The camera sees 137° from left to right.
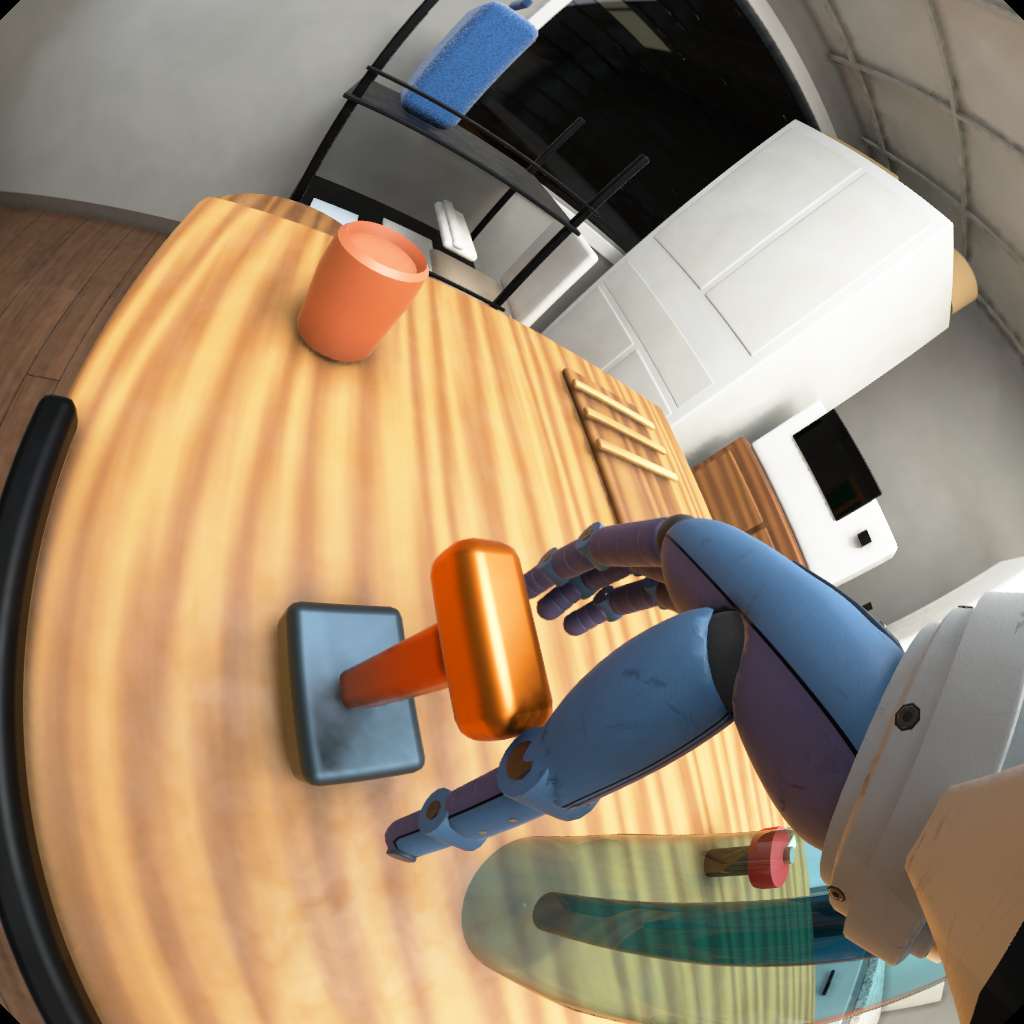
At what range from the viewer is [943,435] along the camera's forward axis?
55.99 inches

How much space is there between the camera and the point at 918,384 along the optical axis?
1.537 meters

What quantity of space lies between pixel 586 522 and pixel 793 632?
1.351ft

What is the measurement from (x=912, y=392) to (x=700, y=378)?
61.30 inches

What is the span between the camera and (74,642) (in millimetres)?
127

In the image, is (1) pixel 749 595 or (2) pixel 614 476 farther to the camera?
(2) pixel 614 476

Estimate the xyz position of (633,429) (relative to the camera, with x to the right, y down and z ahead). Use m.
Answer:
(0.200, -0.136, 0.676)

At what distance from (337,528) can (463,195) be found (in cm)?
188.5

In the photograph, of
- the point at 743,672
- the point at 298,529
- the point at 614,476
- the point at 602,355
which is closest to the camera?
the point at 743,672

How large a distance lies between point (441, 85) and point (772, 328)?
4.177 feet

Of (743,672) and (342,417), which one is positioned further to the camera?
(342,417)

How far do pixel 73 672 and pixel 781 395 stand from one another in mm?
1897

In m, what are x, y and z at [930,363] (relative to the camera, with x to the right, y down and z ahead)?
(2.343, -0.831, 1.468)

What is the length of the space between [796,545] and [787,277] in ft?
3.146

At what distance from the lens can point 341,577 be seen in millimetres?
257

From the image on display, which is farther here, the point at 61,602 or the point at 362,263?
the point at 362,263

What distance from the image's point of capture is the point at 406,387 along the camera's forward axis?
1.260 ft

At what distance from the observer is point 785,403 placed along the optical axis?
1.470m

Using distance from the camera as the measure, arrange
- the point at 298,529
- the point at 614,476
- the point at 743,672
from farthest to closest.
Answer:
1. the point at 614,476
2. the point at 298,529
3. the point at 743,672

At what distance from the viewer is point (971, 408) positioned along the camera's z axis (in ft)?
4.194

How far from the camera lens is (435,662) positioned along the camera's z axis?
12.4cm

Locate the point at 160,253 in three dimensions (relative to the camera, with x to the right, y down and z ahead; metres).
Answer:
(-0.326, -0.240, 0.249)

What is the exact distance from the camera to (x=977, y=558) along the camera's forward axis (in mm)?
1221
